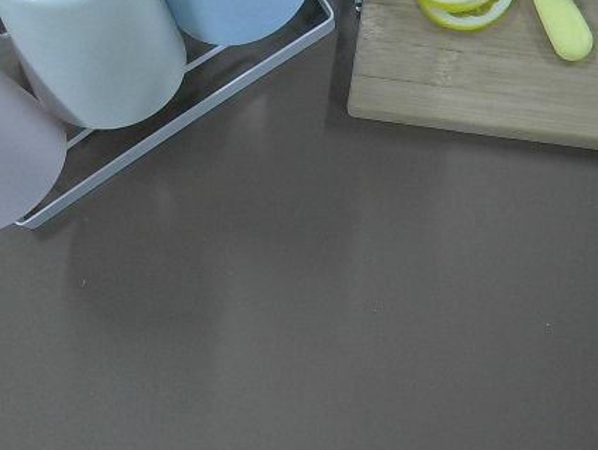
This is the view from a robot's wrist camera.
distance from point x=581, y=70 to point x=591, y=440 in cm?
21.2 centimeters
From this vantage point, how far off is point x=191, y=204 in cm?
40.7 centimeters
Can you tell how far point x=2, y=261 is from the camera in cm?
41.6 centimeters
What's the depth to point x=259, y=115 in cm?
41.1 centimeters
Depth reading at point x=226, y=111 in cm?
41.3 centimeters
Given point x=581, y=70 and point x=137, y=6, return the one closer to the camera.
point x=137, y=6
